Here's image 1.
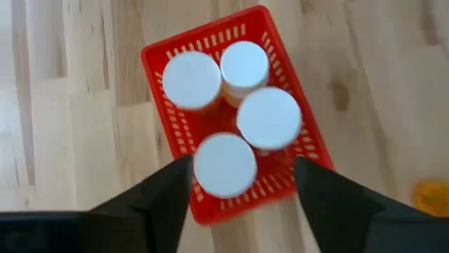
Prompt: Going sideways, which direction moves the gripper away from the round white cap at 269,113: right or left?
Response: left

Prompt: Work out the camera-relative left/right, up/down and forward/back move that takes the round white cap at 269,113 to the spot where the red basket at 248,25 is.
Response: left by 0.011 metres; up by 0.079 metres; forward by 0.035 metres

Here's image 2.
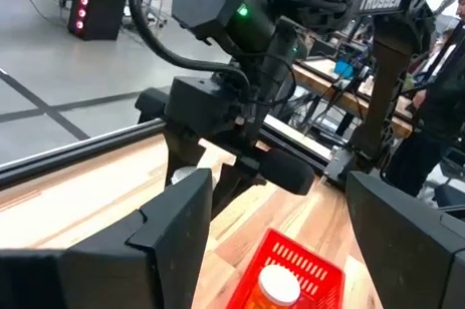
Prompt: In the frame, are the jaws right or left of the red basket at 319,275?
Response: left

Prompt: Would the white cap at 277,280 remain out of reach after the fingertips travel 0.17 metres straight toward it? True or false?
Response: true

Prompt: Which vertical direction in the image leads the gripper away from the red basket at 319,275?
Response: up

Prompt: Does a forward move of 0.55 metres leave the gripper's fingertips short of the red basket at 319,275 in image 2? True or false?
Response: false

